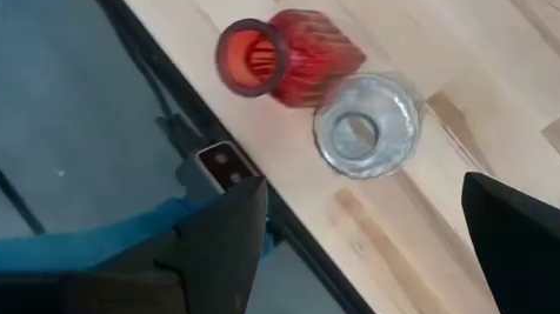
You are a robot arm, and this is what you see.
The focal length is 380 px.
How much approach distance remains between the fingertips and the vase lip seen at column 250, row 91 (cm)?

8.3 cm.

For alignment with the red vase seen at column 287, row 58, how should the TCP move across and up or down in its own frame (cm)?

3.1 cm left, then 2.1 cm up.

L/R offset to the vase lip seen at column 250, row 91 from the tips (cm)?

4.9 cm left.

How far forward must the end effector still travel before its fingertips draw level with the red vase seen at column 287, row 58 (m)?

0.090 m.

